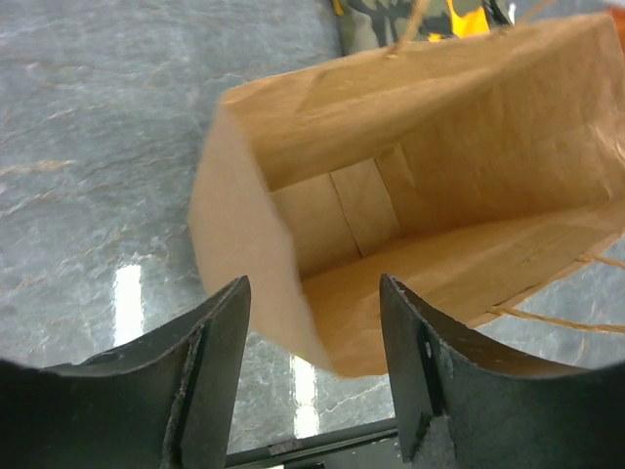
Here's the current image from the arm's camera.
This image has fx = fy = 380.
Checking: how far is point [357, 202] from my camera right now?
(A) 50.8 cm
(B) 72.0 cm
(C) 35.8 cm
A
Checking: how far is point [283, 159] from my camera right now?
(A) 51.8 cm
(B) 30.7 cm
B
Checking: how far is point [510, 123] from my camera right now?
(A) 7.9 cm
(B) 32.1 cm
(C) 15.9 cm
B
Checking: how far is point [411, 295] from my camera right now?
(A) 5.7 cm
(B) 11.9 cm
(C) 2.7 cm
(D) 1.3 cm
B
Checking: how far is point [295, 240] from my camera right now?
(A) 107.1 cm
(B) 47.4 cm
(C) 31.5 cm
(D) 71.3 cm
B
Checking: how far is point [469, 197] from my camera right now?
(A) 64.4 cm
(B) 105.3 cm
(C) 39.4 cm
C
